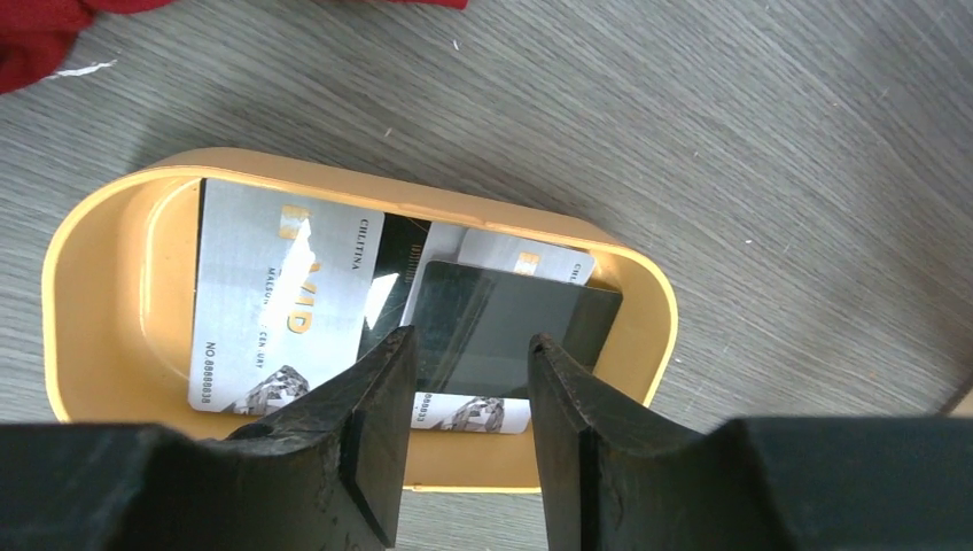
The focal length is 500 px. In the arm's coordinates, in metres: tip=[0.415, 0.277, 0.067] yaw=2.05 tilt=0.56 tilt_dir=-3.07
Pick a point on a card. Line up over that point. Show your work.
Card: pixel (288, 246)
Spot straight below the gripper: (448, 298)
Offset right in the picture: about -0.052 m
Offset up in the picture: about 0.025 m
Picture right, in the arm's axes = (cos(yaw), sin(yaw)) = (cos(2.05), sin(2.05)) = (-0.461, 0.887)
Picture up, in the arm's axes = (-sin(yaw), cos(yaw)) = (-0.887, -0.461)
Move = offset right * picture right + offset up * picture up = -0.052 * (-0.461, 0.887) + 0.025 * (-0.887, -0.461) = (0.002, -0.058) m
Target = tip + move = (0.415, 0.277) + (0.002, -0.058) = (0.417, 0.219) m
Distance to move = sqrt(0.002^2 + (-0.058)^2) = 0.058 m
Lined up before the move (within 0.02 m)? 0.058 >= 0.02, so no
